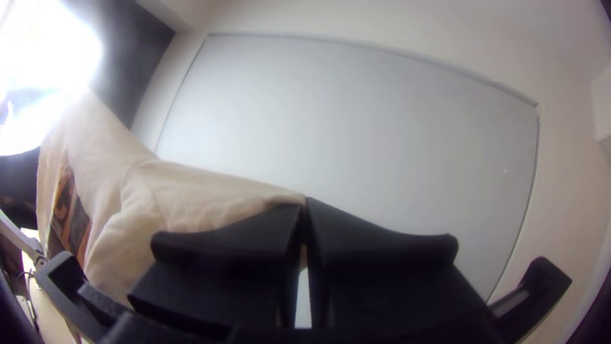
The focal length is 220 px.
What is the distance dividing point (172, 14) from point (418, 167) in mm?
1810

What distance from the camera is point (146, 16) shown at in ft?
3.834

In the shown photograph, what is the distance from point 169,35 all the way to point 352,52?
1596 mm

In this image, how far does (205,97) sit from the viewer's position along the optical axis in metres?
1.069

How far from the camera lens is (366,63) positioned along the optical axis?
31.51 inches

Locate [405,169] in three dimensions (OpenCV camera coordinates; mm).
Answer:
(326, 77, 663)

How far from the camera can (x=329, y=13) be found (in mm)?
914

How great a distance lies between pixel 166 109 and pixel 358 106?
3.884 feet

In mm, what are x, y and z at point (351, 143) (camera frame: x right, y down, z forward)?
(155, -11, 747)

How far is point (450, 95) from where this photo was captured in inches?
25.84

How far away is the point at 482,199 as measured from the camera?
0.545 m

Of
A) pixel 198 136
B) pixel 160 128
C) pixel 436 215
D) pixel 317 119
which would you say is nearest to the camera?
pixel 436 215

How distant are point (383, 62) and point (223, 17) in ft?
3.656

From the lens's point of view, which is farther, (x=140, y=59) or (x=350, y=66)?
(x=140, y=59)

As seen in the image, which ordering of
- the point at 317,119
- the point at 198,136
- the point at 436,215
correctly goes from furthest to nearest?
1. the point at 198,136
2. the point at 317,119
3. the point at 436,215

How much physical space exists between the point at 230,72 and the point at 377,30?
0.751 m

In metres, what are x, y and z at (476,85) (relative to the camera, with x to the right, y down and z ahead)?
(0.651, -0.231, 0.625)

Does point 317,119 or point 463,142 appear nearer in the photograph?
point 463,142

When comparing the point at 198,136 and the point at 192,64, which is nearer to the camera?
the point at 198,136

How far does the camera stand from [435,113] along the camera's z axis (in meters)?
0.665

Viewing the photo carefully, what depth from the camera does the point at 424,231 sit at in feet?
1.954

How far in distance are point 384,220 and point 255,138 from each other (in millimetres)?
585

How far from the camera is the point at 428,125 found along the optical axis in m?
0.666
